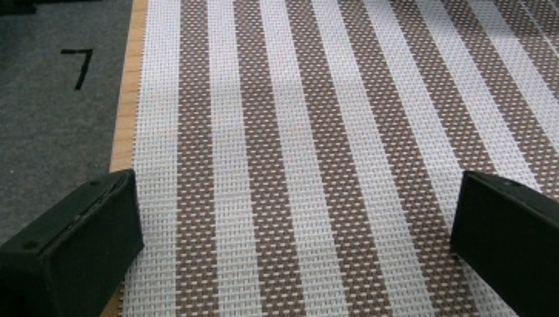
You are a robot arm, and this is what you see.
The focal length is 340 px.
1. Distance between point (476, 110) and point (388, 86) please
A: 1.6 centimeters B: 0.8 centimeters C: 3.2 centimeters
C
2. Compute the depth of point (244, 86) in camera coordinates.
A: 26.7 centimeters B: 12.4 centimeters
B
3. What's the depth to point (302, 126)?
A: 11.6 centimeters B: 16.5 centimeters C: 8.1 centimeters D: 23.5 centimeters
A
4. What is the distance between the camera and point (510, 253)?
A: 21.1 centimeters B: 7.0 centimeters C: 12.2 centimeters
B
